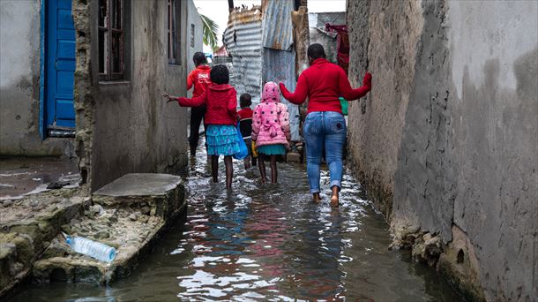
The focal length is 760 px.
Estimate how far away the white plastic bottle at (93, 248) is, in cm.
526.2
